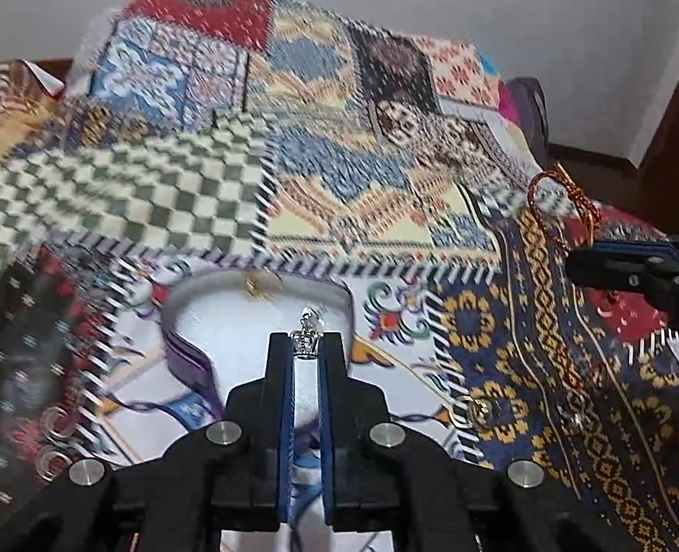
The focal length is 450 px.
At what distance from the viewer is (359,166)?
0.346 m

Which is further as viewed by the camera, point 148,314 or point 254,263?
point 254,263

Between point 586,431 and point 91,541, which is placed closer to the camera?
point 91,541

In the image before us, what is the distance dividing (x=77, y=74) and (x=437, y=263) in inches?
20.76

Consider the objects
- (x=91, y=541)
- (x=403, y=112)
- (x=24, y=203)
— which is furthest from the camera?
(x=403, y=112)

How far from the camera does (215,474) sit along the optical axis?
0.074m

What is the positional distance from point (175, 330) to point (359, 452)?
156 mm

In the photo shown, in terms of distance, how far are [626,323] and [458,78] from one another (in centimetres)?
58.6

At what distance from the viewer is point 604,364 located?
0.287 metres

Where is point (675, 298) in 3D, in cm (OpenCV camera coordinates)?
(12.1, 1.1, 12.7)

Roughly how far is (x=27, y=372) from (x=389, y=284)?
234 millimetres

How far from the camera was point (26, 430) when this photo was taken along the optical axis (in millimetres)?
185

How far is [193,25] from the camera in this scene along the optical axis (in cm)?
57.6

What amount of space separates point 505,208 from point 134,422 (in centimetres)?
34.6

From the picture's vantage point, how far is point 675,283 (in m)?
0.130

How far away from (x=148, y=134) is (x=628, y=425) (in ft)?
1.804

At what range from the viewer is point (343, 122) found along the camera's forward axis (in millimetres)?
596

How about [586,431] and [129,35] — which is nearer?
[586,431]

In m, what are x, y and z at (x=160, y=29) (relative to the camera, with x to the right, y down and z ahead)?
(-0.260, -0.359, 0.540)

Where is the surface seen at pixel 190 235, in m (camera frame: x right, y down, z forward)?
(-0.098, -0.026, 0.281)

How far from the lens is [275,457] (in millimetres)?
79

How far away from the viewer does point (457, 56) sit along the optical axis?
2.490ft

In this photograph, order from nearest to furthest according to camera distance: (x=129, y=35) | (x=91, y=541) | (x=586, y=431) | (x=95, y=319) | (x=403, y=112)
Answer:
(x=91, y=541)
(x=95, y=319)
(x=586, y=431)
(x=129, y=35)
(x=403, y=112)
